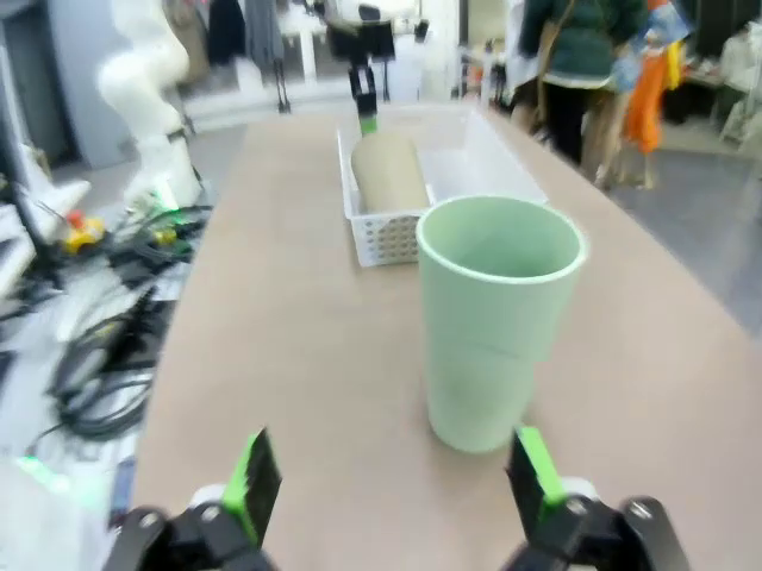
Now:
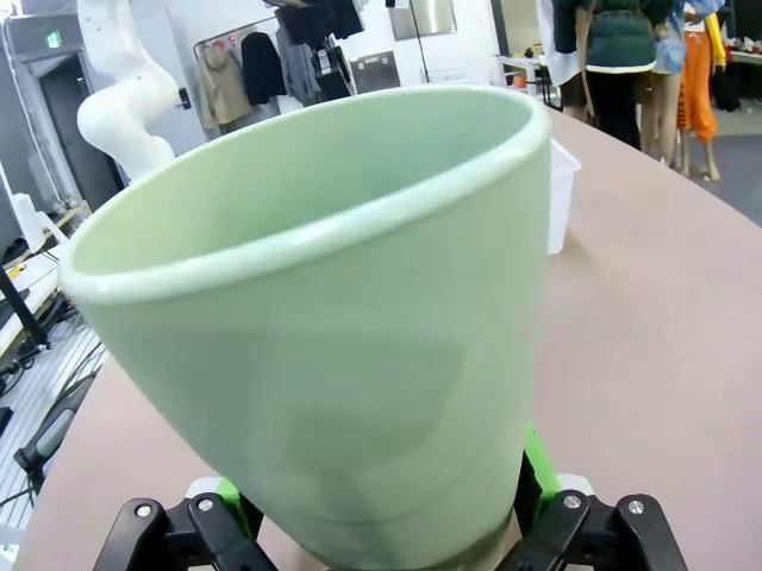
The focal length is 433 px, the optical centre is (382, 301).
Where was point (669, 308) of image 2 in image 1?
[594, 292]
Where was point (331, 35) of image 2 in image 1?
[369, 55]
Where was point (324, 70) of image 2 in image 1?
[363, 89]
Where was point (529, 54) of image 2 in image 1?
[489, 49]
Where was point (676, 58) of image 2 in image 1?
[630, 78]
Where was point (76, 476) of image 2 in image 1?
[190, 390]
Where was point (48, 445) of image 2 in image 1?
[78, 383]
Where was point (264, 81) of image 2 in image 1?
[227, 44]
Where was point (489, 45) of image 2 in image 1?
[451, 34]
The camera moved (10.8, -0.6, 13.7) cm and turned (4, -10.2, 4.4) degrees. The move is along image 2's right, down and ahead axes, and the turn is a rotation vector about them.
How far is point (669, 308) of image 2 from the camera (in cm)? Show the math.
Match in image 1: (594, 292)
Lens distortion: too large to triangulate
Depth by eye ~ 23.4 cm
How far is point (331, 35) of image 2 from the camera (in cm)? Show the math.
Match in image 1: (369, 55)
Lens distortion: too large to triangulate
Depth by eye ~ 39.2 cm
